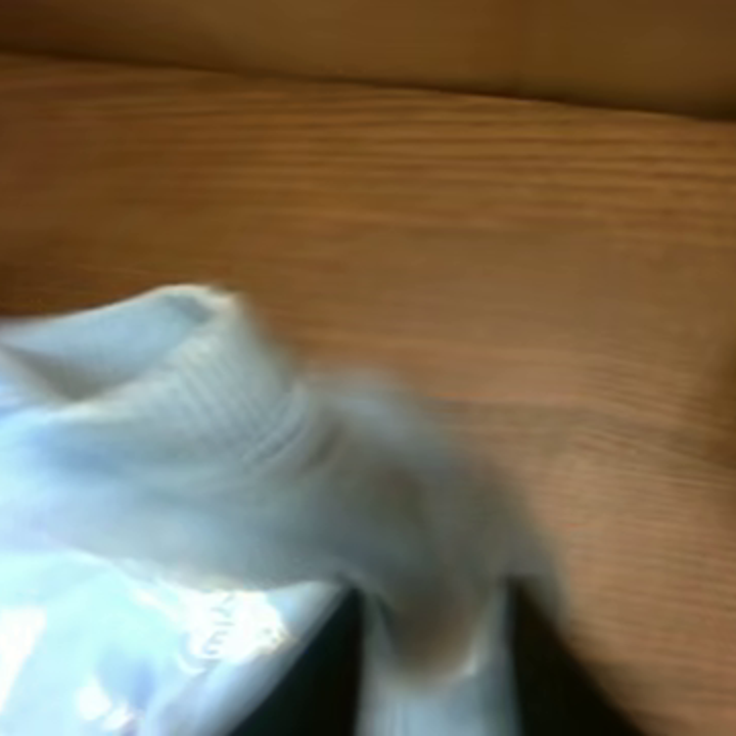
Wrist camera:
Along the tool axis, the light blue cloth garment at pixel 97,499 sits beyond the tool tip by 17.0cm.
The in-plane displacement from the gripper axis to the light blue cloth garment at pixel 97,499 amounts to 15.2cm to the left and 10.6cm down.
